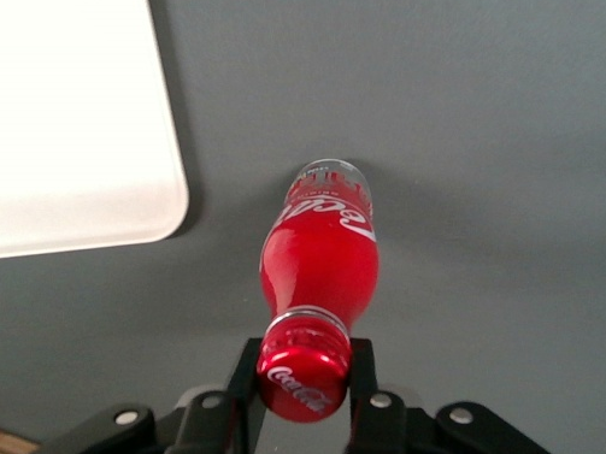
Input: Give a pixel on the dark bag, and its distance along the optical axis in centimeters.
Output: I don't see the dark bag anywhere in the frame.
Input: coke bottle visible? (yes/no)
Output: Yes.
